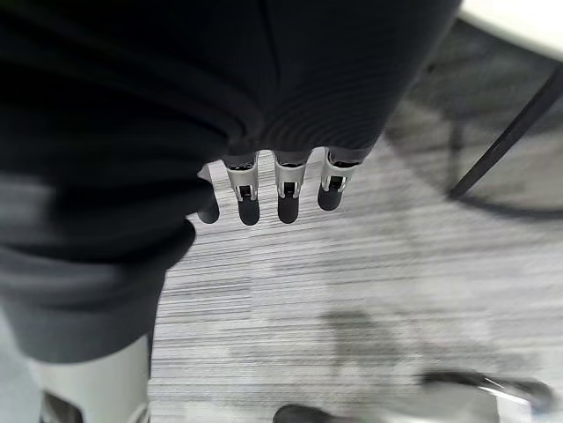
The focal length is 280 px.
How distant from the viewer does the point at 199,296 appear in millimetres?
681

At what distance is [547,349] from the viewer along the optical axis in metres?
0.478

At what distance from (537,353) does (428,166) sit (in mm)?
388

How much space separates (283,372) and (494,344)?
1.311ft

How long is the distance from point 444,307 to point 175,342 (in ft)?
1.952

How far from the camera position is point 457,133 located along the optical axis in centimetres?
57.4

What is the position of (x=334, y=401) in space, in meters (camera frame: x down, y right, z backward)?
(0.347, 0.132, -0.549)

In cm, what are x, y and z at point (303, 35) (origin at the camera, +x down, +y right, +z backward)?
(-3.6, 0.7, -5.4)

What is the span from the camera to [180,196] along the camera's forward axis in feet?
0.212

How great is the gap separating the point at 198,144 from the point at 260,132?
27 mm

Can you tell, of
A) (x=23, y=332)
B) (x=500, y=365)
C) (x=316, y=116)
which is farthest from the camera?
(x=500, y=365)

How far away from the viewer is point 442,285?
539 millimetres

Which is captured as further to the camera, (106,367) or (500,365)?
(500,365)

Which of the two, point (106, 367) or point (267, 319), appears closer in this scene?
point (106, 367)

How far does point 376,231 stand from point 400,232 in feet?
0.150

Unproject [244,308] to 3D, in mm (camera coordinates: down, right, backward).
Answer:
(194, -52, -641)

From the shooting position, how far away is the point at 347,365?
0.558 m

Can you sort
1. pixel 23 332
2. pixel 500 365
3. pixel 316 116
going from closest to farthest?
pixel 23 332, pixel 316 116, pixel 500 365

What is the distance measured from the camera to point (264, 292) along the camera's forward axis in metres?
0.635

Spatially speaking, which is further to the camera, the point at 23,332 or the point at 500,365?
the point at 500,365

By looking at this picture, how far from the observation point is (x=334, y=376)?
0.561 m

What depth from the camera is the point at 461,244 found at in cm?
54.3
